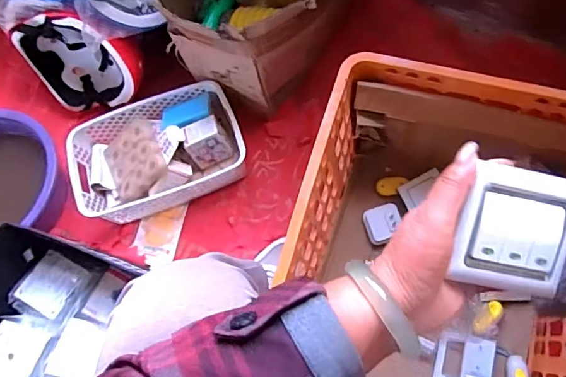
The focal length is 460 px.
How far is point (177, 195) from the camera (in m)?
0.811
